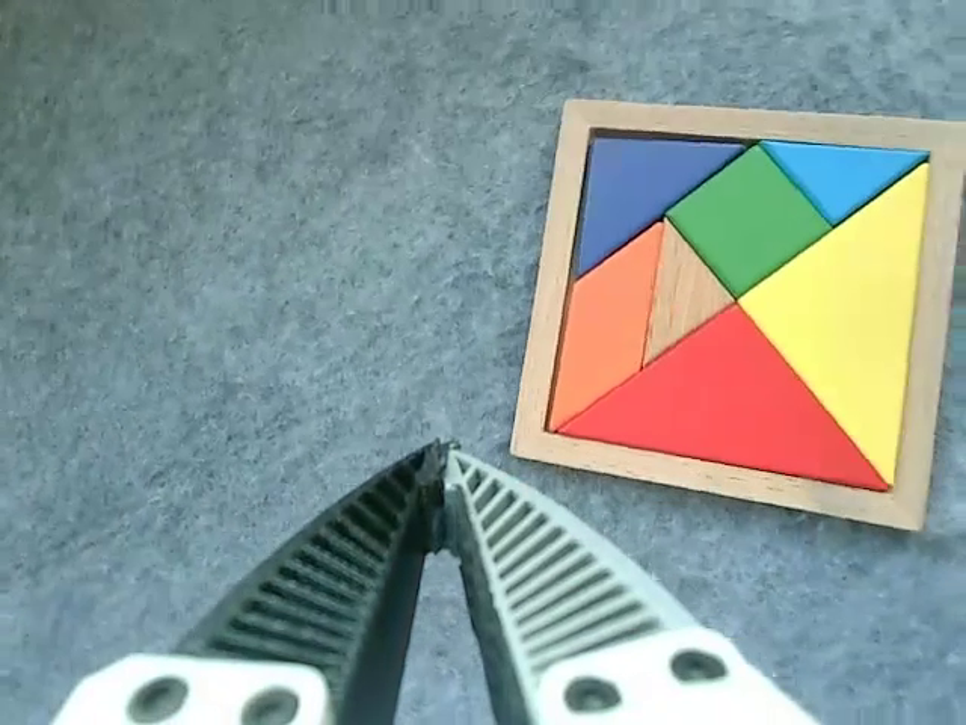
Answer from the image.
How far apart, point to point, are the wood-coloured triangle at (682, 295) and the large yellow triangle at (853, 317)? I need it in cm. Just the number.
4.8

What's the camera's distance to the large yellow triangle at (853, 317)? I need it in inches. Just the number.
7.9

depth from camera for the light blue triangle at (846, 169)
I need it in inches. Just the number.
8.1

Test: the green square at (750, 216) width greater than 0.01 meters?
yep

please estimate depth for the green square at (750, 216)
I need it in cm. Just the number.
21.1

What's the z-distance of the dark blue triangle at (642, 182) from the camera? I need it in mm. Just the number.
220

